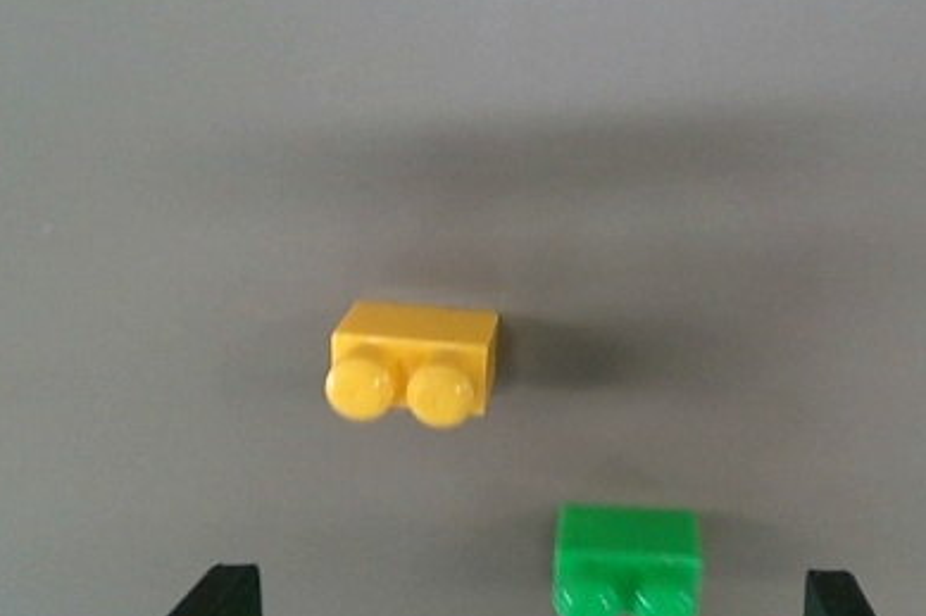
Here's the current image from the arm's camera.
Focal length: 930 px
Input: Rejecting the object shown higher in the frame, which of the small green brick at (627,560) or the yellow block at (422,357) would be chosen?
Output: the small green brick
Input: Reading the image from its top edge downward, does the small green brick at (627,560) come after the yellow block at (422,357)?
Output: yes
Input: Scanning the gripper left-to-right across the camera view, does it line up with the yellow block at (422,357) after or before crossing where it is now?
Output: before
Input: If the gripper pulled the yellow block at (422,357) sideways toward itself, which way would the yellow block at (422,357) slide, right or left, from the camera's view?
Output: right
